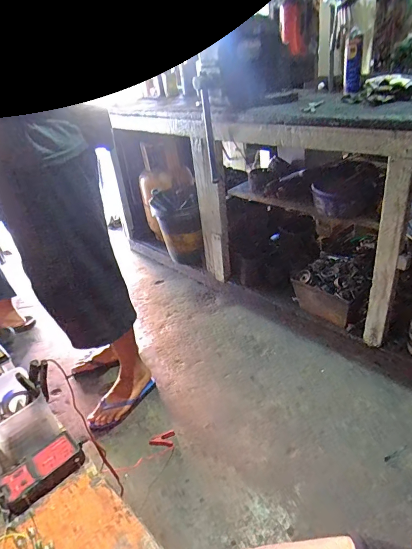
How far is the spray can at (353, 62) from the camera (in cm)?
138.1
